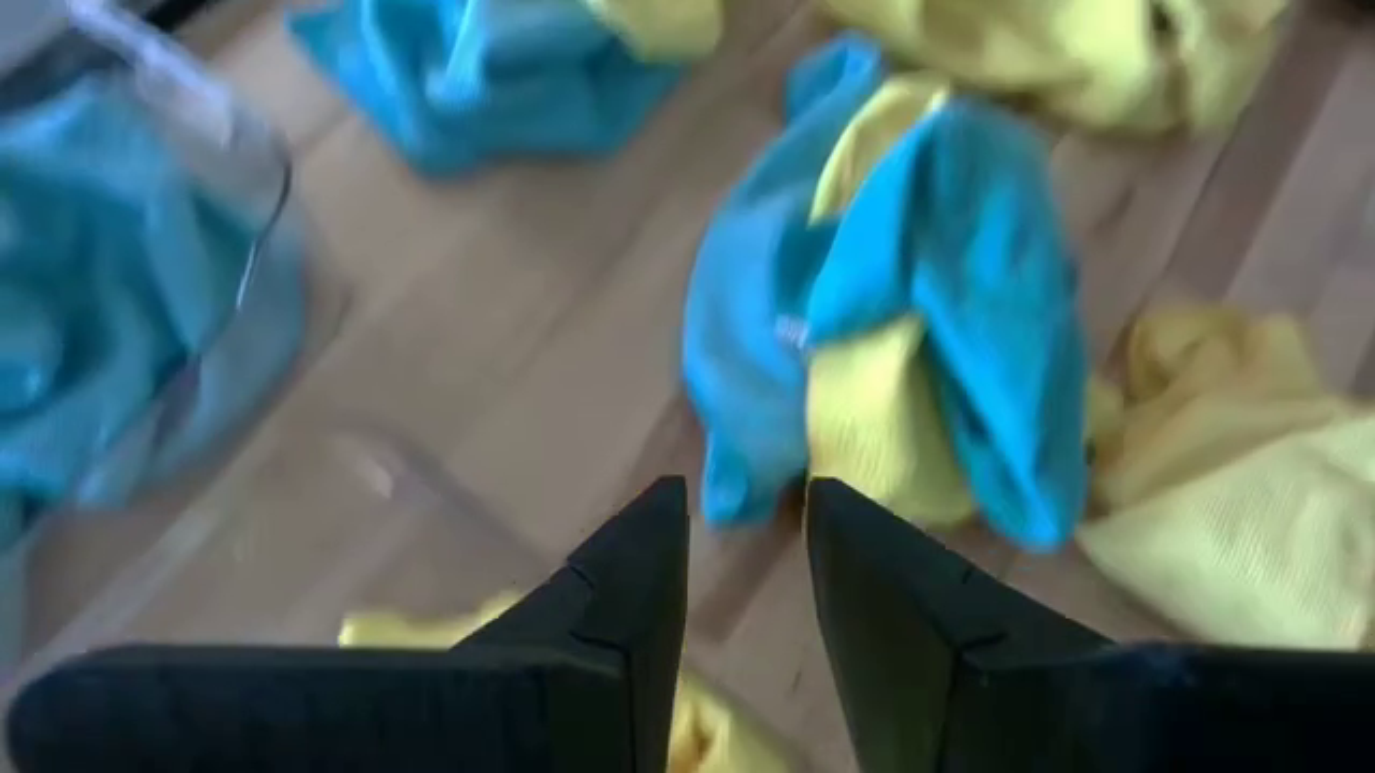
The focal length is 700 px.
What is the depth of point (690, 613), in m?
0.321
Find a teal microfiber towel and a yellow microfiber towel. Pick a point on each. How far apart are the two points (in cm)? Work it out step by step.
Teal microfiber towel: pixel (484, 78), depth ≈ 30.8 cm
Yellow microfiber towel: pixel (370, 630), depth ≈ 28.8 cm
Gap in the image plane ≈ 24.3 cm
Depth gap = 30.8 - 28.8 = 2.0 cm
Total distance = √(gap in the image plane² + depth gap²) = √(24.3² + 2.0²) = 24.4 cm
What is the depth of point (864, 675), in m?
0.081
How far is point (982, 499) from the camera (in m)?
0.302
